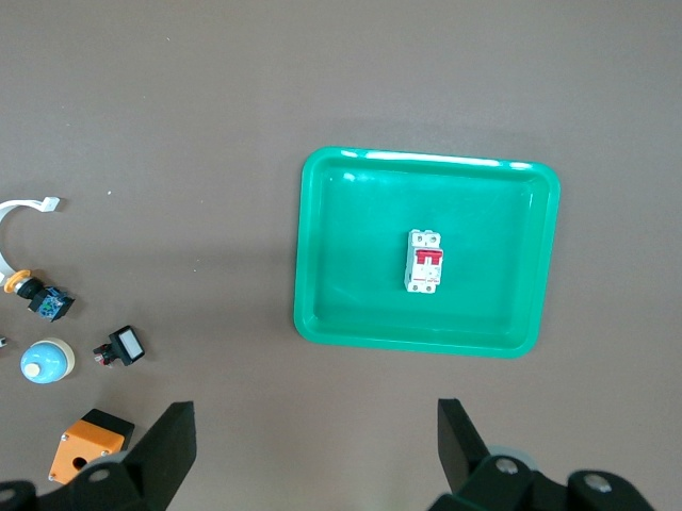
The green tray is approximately 33.2 cm in width.
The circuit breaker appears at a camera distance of 50.0 cm.
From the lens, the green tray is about 56.4 cm away.
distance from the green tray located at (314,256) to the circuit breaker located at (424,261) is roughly 15.1 cm
